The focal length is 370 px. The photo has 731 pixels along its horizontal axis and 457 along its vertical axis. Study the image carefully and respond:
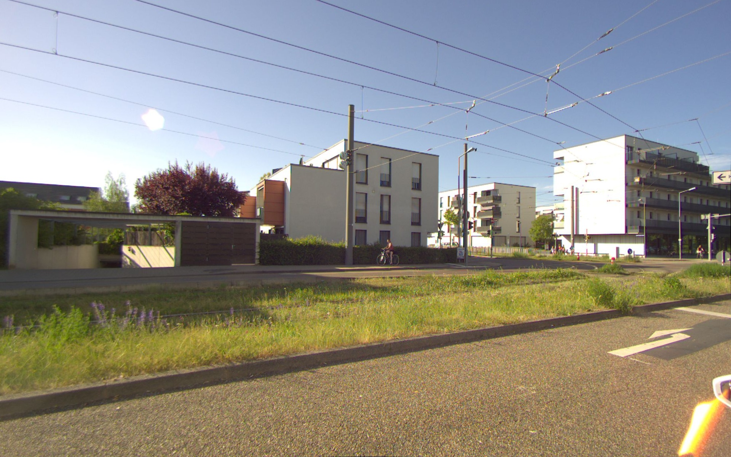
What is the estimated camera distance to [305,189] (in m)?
27.0

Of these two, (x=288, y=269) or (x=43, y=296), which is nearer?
(x=43, y=296)

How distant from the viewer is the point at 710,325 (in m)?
6.60

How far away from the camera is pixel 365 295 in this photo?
994 centimetres

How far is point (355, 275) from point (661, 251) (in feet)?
180

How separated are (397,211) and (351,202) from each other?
14.3 ft

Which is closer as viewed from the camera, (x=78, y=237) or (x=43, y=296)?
(x=43, y=296)

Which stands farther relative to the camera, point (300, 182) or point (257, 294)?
point (300, 182)

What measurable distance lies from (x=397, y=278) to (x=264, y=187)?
52.4 feet

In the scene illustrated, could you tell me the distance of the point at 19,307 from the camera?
24.6ft

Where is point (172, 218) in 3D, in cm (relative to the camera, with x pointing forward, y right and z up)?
(2107, -1099, 67)

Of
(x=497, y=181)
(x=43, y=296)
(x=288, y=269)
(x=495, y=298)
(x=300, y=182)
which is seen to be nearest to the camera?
(x=495, y=298)

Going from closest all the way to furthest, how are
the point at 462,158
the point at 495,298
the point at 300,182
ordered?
the point at 495,298 < the point at 300,182 < the point at 462,158

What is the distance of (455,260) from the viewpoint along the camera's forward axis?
28.9 m

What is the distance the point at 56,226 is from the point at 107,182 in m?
32.9

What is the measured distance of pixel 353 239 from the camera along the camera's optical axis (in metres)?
28.9

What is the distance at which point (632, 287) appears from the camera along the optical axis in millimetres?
10151

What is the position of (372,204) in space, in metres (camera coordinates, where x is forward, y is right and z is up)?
(30.00, 0.32, 2.04)

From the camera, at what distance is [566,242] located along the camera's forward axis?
60.9 meters

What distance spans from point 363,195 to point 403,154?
206 inches

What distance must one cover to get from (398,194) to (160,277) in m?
20.8

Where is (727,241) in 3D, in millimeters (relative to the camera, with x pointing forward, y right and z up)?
(68806, 65878, -1851)

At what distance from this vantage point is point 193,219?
20.0m
